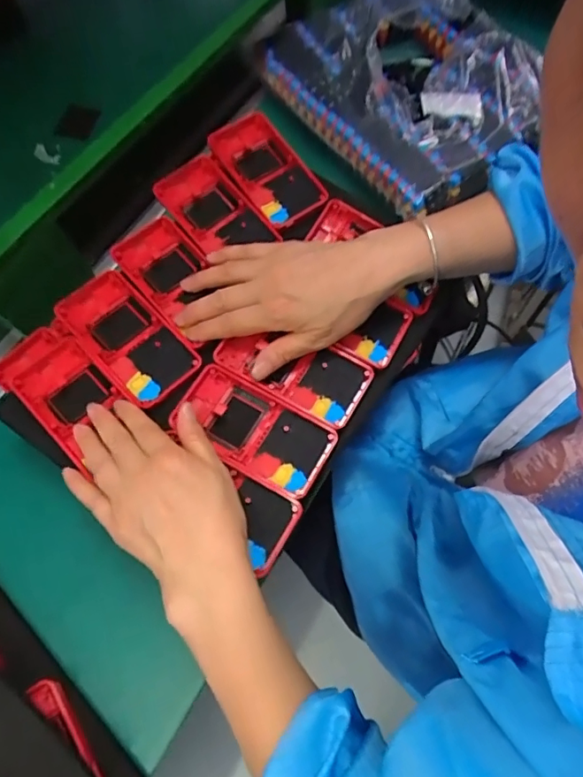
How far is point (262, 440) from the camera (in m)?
0.389
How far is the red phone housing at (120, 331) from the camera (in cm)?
41.9
